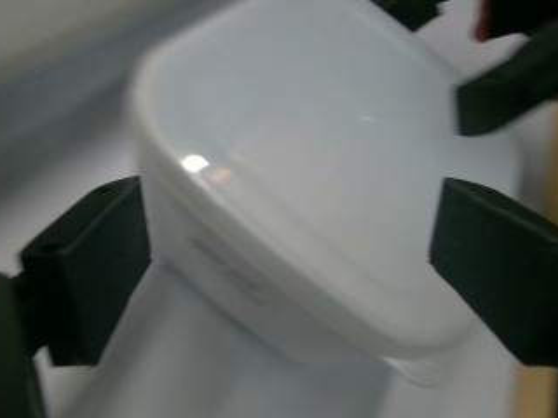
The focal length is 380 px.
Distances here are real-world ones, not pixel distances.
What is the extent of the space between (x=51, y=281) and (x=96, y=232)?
0.013 meters

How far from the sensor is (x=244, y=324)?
14.1 cm

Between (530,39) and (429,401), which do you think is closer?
(530,39)

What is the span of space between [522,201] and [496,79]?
172mm

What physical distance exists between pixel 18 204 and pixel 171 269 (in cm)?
5.7

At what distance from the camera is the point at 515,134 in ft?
0.992

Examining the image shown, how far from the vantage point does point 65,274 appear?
0.065 metres

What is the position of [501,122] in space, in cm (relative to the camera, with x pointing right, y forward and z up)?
(7.6, 13.2, 3.0)

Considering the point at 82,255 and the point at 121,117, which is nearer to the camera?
the point at 82,255

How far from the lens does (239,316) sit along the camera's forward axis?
0.455 feet

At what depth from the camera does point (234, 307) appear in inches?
5.40

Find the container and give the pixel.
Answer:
(288, 173)

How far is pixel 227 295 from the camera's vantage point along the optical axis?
0.440 feet

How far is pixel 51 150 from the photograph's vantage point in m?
0.141

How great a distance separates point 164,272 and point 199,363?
0.034 meters

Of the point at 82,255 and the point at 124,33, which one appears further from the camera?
the point at 124,33

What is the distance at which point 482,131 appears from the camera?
13.4cm

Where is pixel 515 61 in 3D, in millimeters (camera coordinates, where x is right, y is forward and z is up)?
(75, 123, 47)
